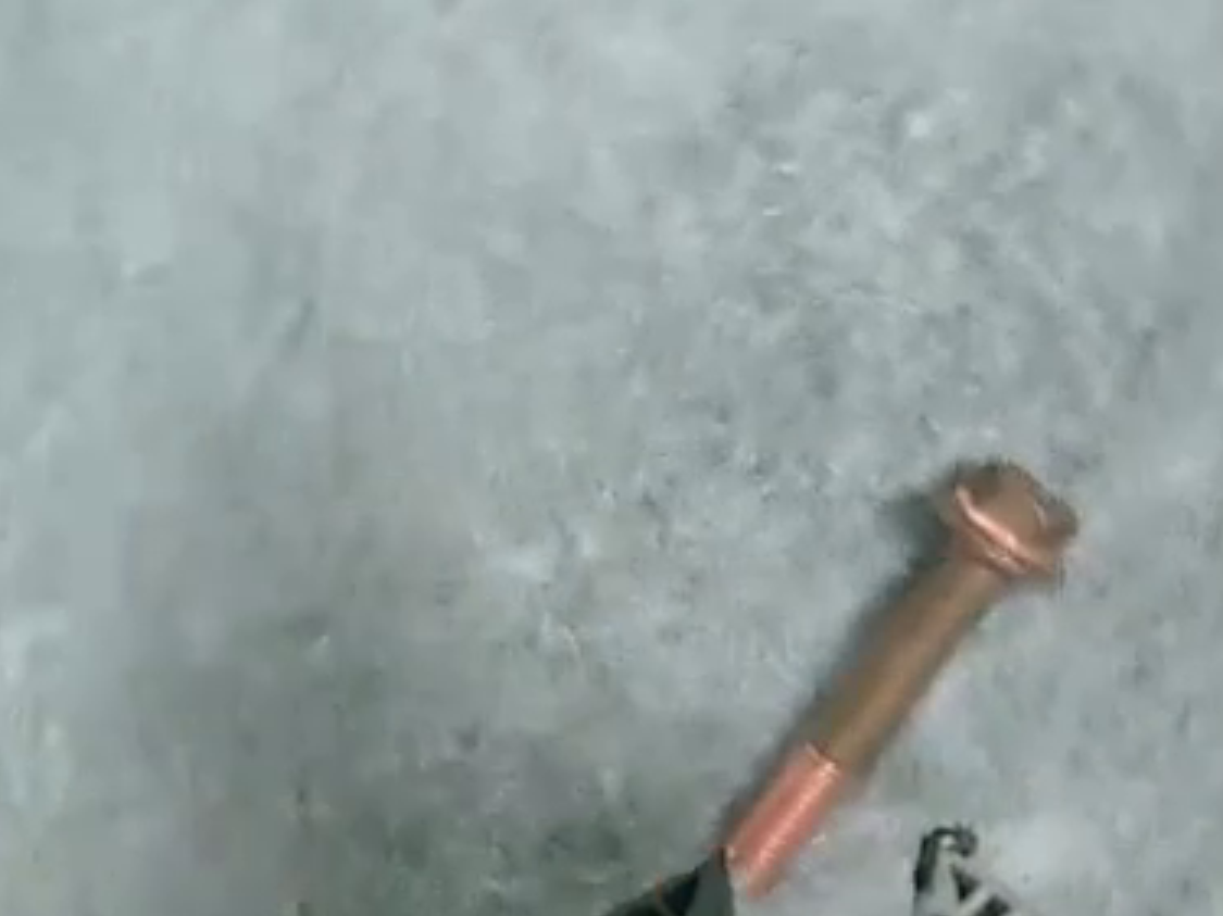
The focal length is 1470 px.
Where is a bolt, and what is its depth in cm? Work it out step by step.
Pixel: (898, 666)
Endpoints: (717, 834), (1042, 482)
Span in pixels = sqrt((1042 - 717)^2 + (834 - 482)^2) = 479 px
Actual span: about 7.0 cm
Depth = focal length * actual span / span in pixels = 1470 * 7.0 / 479 = 21.5 cm
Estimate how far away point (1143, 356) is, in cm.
19.1
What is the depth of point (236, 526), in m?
0.247
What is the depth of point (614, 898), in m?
0.225
